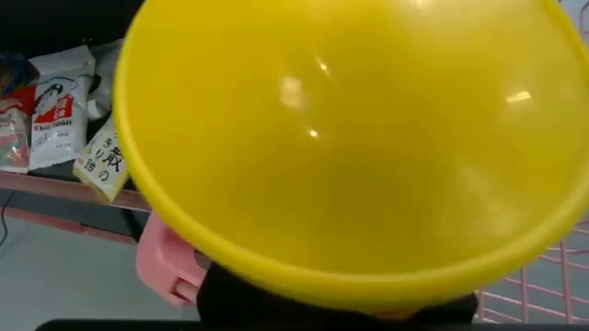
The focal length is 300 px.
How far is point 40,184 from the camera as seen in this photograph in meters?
0.540

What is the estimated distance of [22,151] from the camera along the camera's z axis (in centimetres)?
55.1

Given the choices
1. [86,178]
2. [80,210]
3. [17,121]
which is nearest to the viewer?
[86,178]

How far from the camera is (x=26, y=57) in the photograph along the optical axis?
0.678 metres

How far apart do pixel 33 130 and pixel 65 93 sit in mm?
89

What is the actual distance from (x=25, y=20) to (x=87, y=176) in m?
0.417

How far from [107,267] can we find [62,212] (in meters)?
0.260

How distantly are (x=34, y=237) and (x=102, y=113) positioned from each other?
986mm

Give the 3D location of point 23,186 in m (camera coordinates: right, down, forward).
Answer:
(-0.507, 0.036, 0.567)

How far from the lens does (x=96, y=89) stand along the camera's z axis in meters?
0.537

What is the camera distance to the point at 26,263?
111.9 centimetres

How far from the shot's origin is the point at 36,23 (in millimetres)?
607

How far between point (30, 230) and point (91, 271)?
1.298 feet

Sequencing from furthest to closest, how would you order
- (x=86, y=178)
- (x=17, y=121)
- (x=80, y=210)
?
1. (x=80, y=210)
2. (x=17, y=121)
3. (x=86, y=178)

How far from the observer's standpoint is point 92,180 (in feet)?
1.460

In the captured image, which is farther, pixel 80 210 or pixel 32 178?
pixel 80 210

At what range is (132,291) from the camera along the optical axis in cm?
93.9

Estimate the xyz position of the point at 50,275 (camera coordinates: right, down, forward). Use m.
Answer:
(-0.857, 0.383, 1.065)

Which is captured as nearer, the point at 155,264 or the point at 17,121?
the point at 155,264

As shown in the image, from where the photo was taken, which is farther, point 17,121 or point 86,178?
point 17,121

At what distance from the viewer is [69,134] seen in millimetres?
503

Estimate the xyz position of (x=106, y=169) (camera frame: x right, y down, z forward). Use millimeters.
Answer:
(-274, 4, 442)

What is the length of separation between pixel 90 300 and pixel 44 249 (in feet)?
1.076
